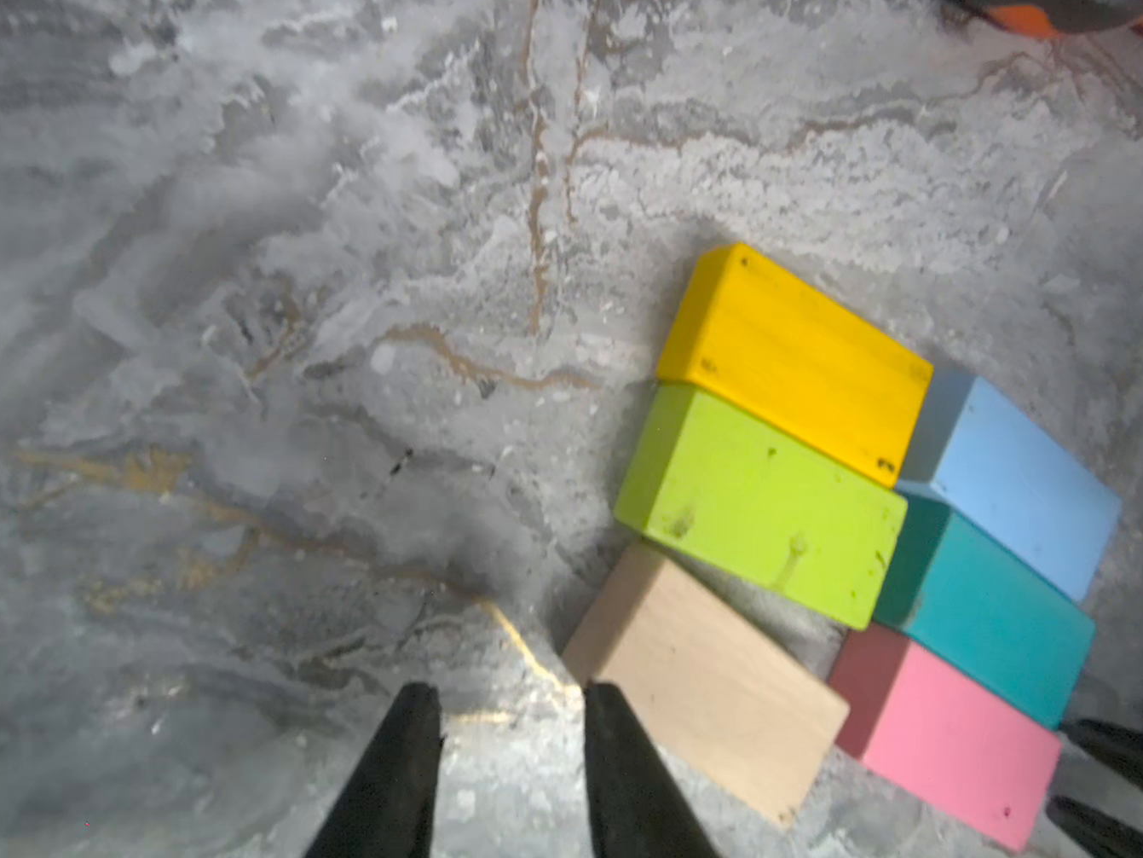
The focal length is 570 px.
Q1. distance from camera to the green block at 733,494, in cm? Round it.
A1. Approximately 12 centimetres.

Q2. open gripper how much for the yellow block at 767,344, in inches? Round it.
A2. Somewhere near 1 inch.

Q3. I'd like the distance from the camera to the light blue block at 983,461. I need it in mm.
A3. It's 135 millimetres away.

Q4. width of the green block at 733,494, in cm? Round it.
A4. Close to 3 centimetres.

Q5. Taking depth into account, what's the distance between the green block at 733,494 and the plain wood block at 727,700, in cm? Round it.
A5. Around 4 centimetres.

